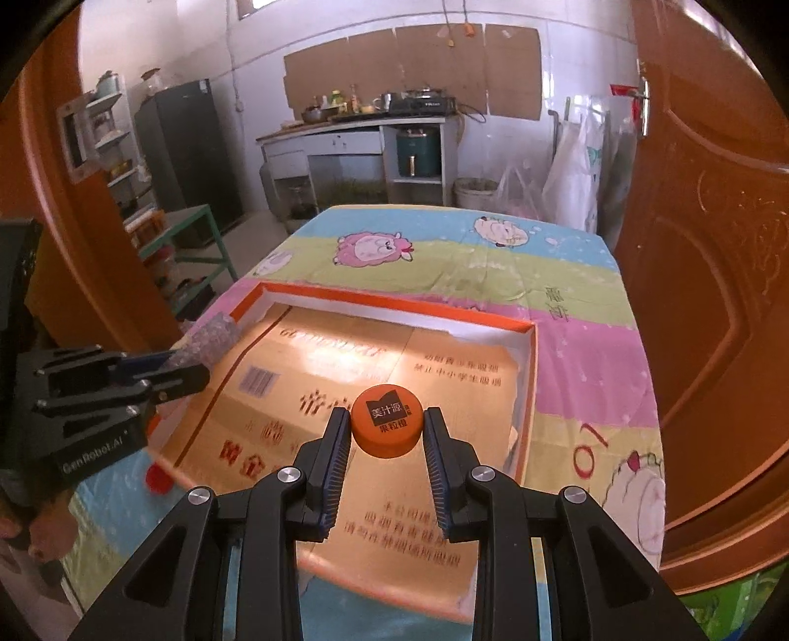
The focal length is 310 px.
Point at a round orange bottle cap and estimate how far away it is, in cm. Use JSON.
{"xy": [387, 419], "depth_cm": 11.5}
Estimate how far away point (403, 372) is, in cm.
25.3
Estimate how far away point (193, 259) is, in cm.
167.8
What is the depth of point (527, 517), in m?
0.06
